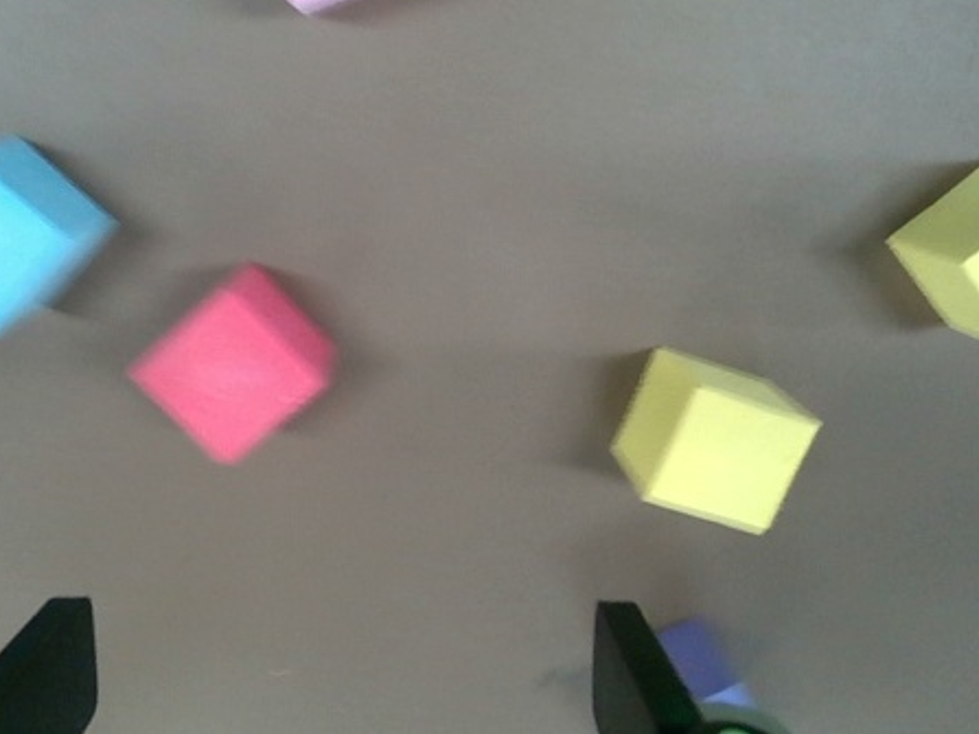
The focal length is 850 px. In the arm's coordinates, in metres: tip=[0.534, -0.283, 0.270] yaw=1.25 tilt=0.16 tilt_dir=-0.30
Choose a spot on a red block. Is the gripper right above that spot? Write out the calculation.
Red block: at (235, 362)
Going straight down, the gripper lands at: (373, 316)
Gap right in the image: about -0.061 m
Gap up in the image: about -0.007 m
Image right, in the arm's axes = (cos(yaw), sin(yaw)) = (cos(1.25), sin(1.25)) = (0.315, 0.949)
Image up, in the arm's axes = (-sin(yaw), cos(yaw)) = (-0.949, 0.315)
Move = gap right * image right + gap up * image up = -0.061 * (0.315, 0.949) + (-0.007) * (-0.949, 0.315) = (-0.013, -0.060) m
Goal = tip + move = (0.534, -0.283) + (-0.013, -0.060) = (0.521, -0.343) m
Length of the move = sqrt((-0.013)^2 + (-0.060)^2) = 0.061 m
Lined up (within 0.02 m)? 0.061 >= 0.02, so no
